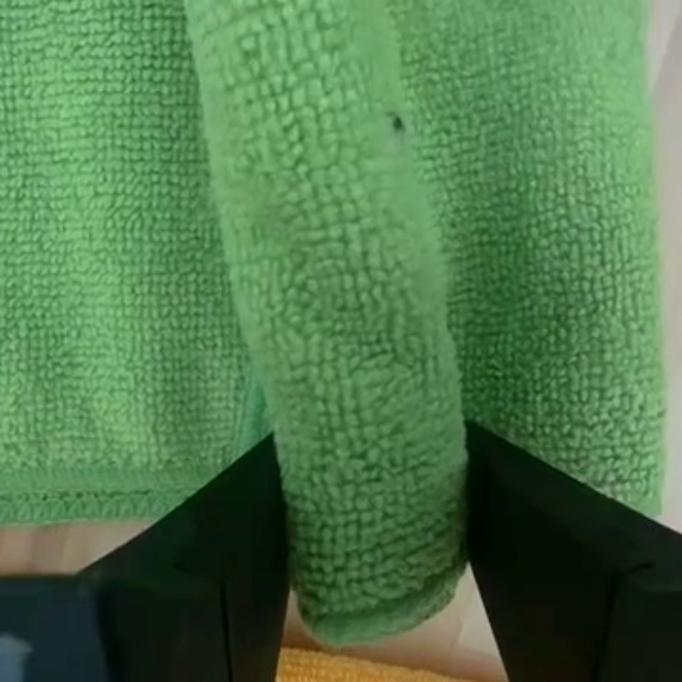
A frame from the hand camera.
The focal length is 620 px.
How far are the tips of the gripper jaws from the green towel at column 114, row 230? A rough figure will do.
about 6cm

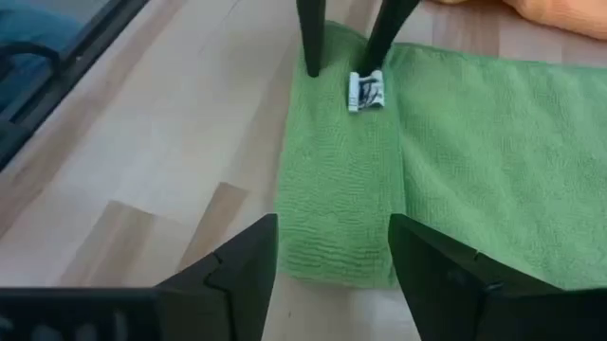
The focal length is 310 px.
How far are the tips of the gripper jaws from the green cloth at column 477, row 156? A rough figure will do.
about 11cm

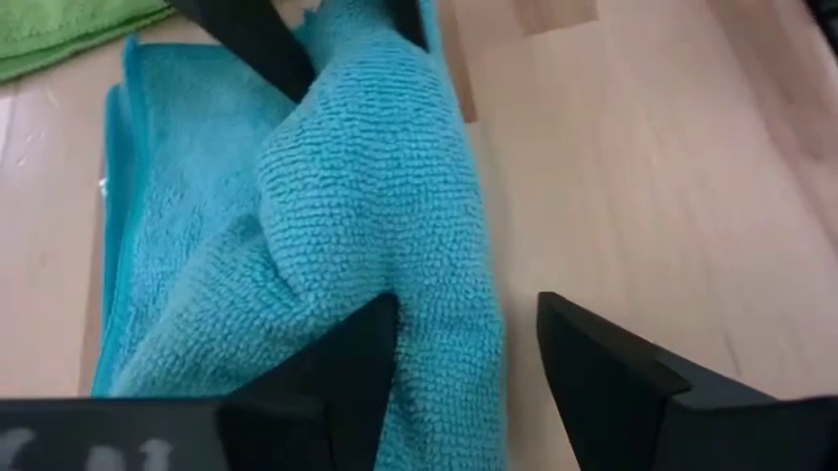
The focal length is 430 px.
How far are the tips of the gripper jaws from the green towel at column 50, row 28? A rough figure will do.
about 19cm

